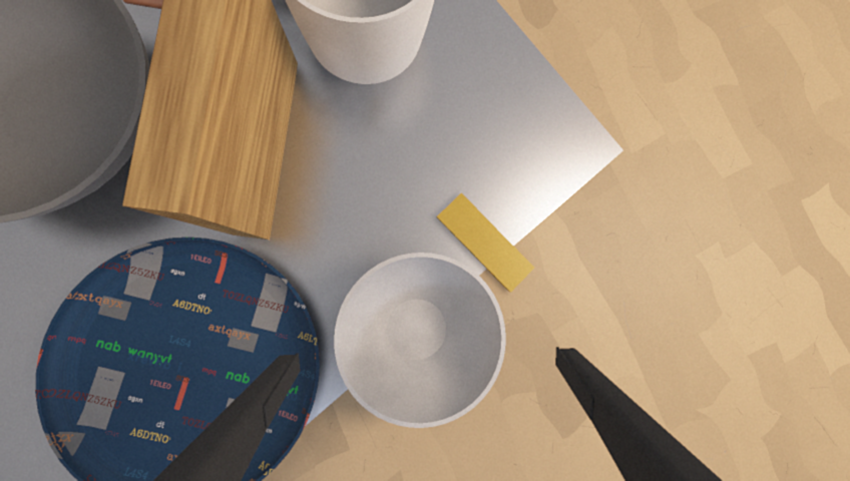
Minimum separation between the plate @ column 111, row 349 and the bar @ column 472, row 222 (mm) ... 88
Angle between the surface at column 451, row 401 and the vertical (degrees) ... 24
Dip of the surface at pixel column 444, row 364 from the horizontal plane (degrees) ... 47
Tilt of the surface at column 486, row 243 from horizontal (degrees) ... 0
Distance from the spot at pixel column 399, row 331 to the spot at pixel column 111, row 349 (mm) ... 152
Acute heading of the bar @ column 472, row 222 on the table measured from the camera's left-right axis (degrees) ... 45
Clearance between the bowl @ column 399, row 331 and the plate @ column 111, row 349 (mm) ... 21
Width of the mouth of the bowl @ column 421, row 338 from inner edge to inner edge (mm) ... 79
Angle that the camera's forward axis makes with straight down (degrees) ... 7
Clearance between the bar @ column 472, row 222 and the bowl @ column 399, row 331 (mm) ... 26
